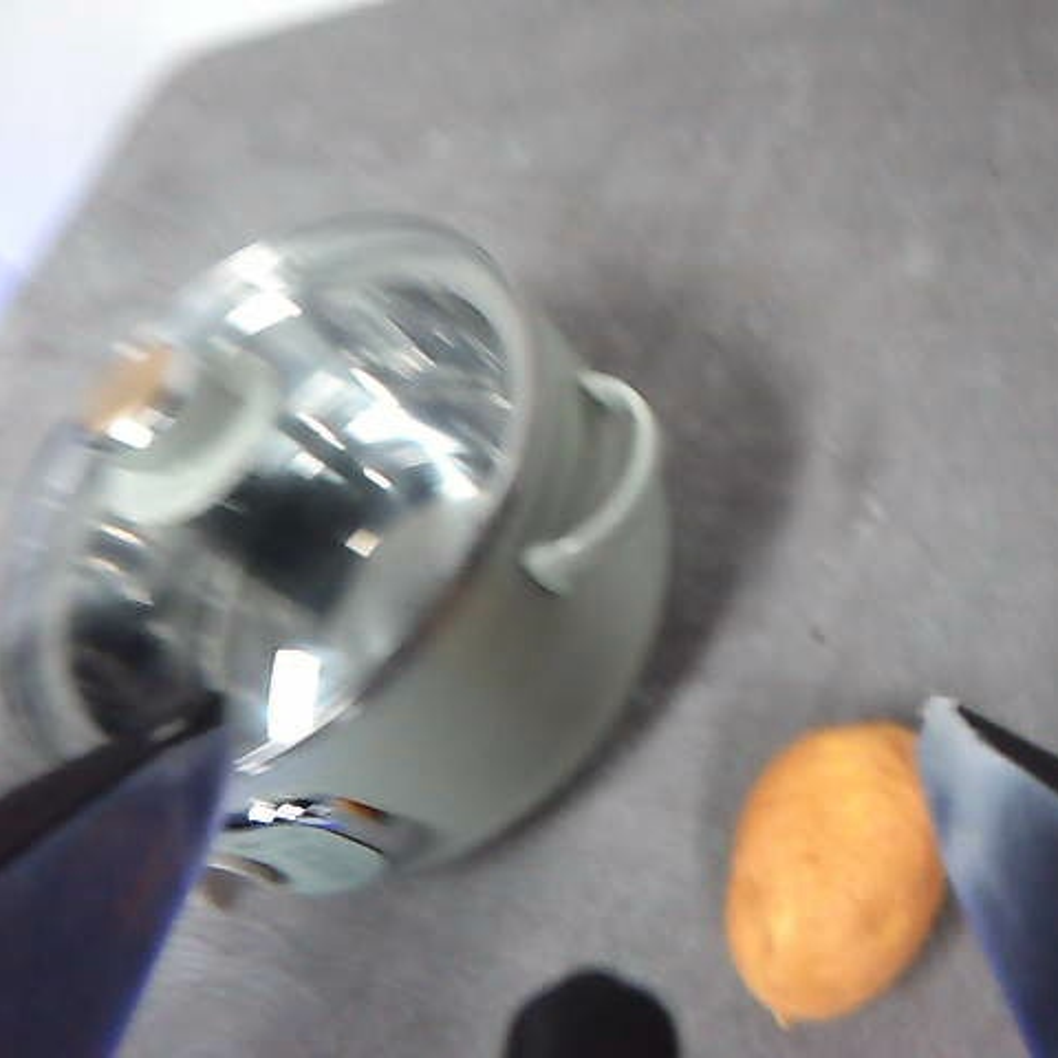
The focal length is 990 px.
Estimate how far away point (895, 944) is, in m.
0.282
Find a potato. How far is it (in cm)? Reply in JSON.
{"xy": [836, 871], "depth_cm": 28.0}
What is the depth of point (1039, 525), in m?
0.363
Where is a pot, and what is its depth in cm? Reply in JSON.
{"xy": [474, 706], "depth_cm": 31.5}
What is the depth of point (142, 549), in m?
0.431
